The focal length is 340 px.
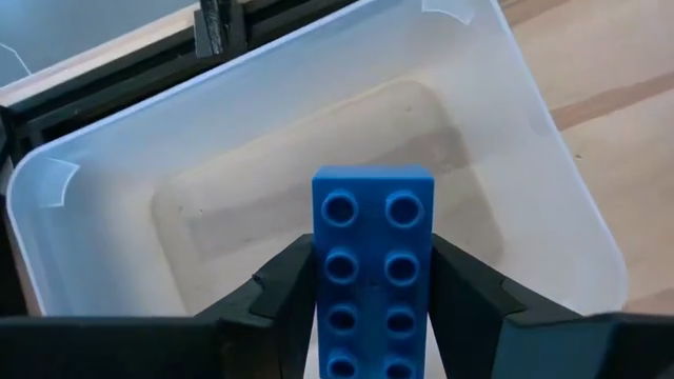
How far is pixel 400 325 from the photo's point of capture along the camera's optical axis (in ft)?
0.31

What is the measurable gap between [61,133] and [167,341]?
203 millimetres

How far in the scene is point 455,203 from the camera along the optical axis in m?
0.17

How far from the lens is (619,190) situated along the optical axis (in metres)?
0.17

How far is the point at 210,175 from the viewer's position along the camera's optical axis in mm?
187

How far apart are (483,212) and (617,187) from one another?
0.214 feet

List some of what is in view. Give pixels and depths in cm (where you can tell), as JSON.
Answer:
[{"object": "blue block", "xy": [371, 264], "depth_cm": 9.1}, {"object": "clear tray", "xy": [527, 138]}]

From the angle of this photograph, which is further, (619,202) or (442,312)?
(619,202)

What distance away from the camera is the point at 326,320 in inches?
3.65

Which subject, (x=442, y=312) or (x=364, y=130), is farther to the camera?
(x=364, y=130)

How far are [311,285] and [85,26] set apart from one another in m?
0.22

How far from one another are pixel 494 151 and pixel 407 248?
10.9cm

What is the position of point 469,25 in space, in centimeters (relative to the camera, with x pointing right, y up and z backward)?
(6.8, 8.8, -17.8)

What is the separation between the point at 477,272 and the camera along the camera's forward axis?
0.08 meters

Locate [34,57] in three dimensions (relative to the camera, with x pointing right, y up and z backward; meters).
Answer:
(-0.185, 0.082, -0.204)

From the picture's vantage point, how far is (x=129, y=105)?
181 mm

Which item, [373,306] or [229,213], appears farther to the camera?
[229,213]

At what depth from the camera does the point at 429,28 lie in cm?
17.8
